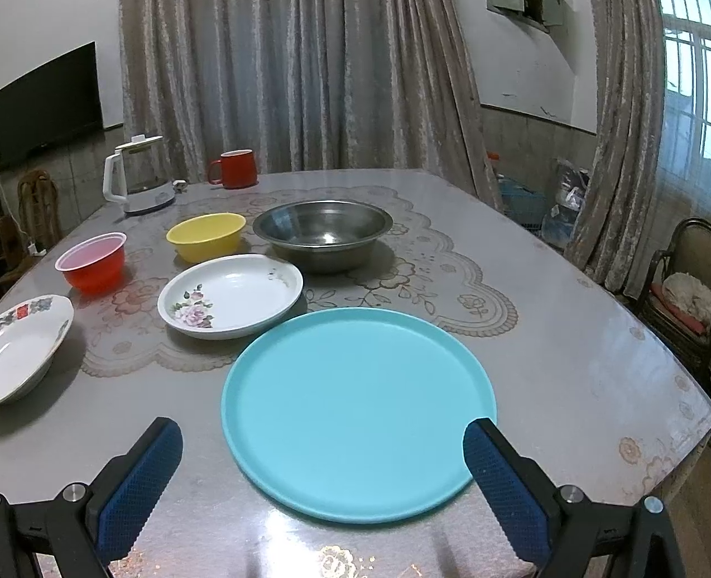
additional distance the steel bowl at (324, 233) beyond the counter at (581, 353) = 0.182 m
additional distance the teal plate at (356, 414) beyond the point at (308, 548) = 0.084 m
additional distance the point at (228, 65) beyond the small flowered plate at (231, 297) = 1.146 m
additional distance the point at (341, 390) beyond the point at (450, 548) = 0.101 m
